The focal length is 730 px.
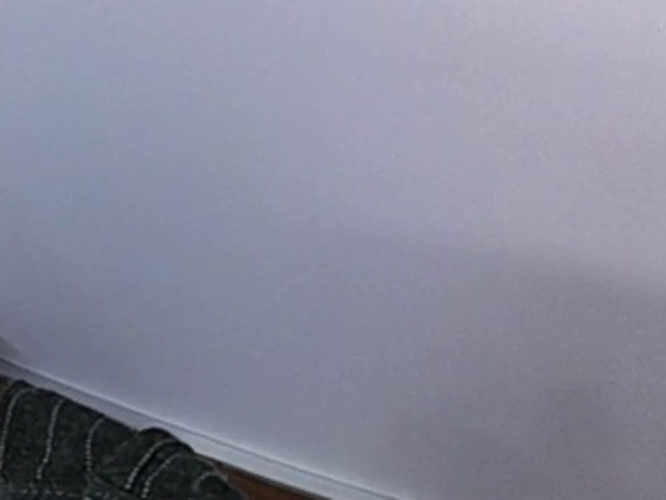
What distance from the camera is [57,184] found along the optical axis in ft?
2.003

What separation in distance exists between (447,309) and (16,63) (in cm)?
39.5

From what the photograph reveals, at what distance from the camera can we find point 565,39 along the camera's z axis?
37.7 cm

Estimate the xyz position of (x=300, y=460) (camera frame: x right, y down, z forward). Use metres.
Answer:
(-0.028, 0.197, 0.669)

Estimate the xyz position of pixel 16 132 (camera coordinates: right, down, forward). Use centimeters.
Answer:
(-27.8, -10.6, 59.9)

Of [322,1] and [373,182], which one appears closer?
[322,1]

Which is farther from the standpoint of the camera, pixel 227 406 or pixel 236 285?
pixel 227 406

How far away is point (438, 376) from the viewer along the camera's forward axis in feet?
1.775

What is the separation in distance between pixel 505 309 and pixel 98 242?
359 millimetres

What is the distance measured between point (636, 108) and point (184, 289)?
39.3cm

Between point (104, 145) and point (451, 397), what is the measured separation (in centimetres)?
33.7

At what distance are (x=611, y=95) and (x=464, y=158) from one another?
100 millimetres

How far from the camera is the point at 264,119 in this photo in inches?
19.21

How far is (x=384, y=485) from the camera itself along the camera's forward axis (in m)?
0.637

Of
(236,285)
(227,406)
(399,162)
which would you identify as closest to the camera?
(399,162)

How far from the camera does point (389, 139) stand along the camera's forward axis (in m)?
0.456

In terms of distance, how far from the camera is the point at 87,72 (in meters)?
0.528

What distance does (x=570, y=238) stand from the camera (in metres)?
0.437

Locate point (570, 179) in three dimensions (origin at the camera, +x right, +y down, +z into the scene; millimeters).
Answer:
(141, -41, 419)

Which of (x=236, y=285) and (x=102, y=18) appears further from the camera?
(x=236, y=285)

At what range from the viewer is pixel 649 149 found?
388 mm

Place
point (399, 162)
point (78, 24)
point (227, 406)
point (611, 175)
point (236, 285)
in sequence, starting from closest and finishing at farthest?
point (611, 175)
point (399, 162)
point (78, 24)
point (236, 285)
point (227, 406)

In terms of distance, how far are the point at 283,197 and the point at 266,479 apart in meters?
0.292
